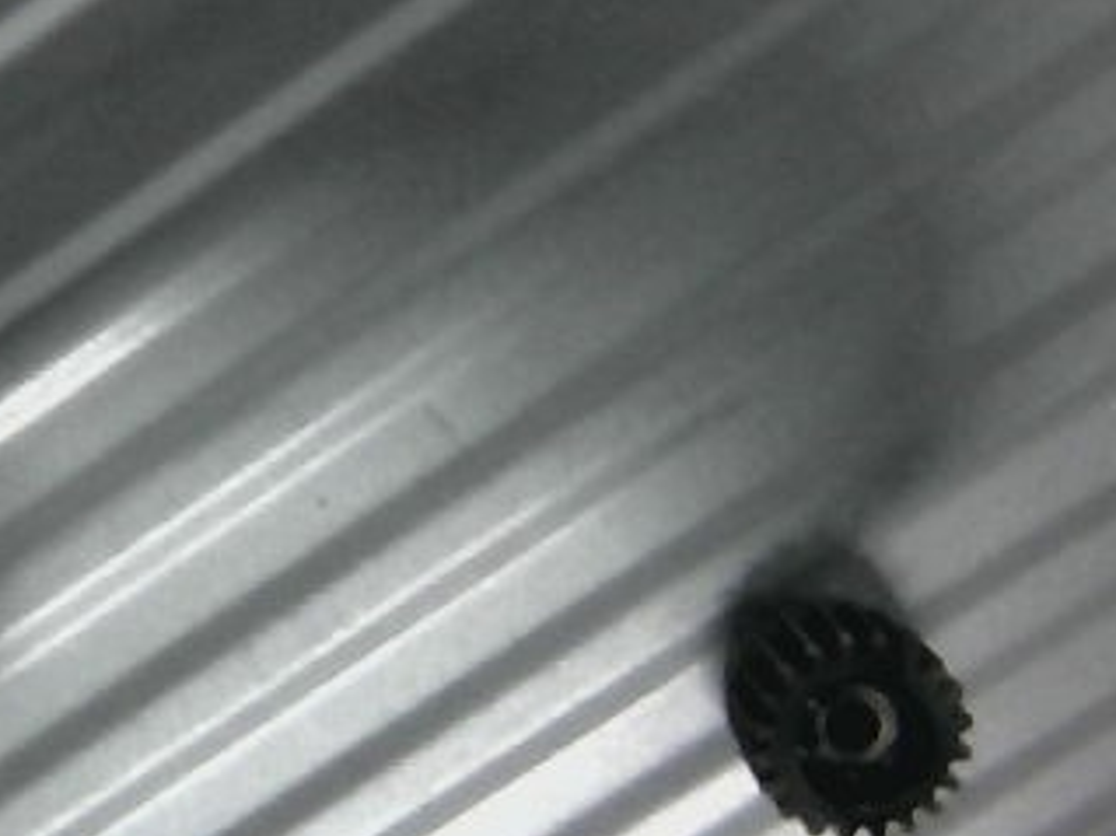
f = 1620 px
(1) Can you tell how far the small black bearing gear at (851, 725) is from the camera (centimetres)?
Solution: 15.7
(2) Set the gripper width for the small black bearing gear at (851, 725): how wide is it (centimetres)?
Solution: 2.0
